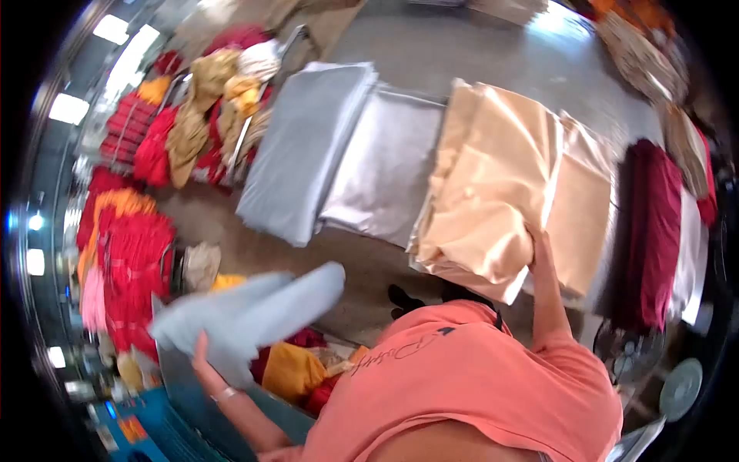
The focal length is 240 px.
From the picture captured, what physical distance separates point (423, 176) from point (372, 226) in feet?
0.616

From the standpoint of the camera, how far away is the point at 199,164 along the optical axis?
4.213 feet

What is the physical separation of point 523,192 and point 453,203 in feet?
0.536

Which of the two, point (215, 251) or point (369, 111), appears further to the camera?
point (215, 251)

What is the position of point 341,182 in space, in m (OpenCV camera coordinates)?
(-0.100, -0.139, 0.608)

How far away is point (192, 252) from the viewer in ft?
4.589

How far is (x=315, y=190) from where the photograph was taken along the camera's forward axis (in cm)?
59.8

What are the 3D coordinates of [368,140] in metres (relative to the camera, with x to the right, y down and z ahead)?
(-0.032, -0.261, 0.615)

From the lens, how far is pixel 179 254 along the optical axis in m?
1.431

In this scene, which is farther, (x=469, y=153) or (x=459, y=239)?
(x=469, y=153)

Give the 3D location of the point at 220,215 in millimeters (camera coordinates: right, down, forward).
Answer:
(-1202, -151, 1501)

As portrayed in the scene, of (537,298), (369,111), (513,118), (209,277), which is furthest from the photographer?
(209,277)

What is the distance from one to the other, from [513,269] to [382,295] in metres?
0.963

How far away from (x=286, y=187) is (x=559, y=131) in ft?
2.569

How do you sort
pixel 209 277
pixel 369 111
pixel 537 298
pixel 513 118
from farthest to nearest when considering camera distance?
1. pixel 209 277
2. pixel 369 111
3. pixel 513 118
4. pixel 537 298

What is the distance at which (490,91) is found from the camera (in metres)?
0.505

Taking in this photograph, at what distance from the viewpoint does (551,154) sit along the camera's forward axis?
46.7 centimetres

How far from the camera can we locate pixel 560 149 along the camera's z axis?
18.43 inches

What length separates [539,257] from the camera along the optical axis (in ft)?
1.316

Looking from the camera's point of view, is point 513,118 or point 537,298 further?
point 513,118

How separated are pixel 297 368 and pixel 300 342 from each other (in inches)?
5.54

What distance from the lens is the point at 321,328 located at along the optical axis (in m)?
1.237

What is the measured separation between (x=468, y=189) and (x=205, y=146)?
1689mm
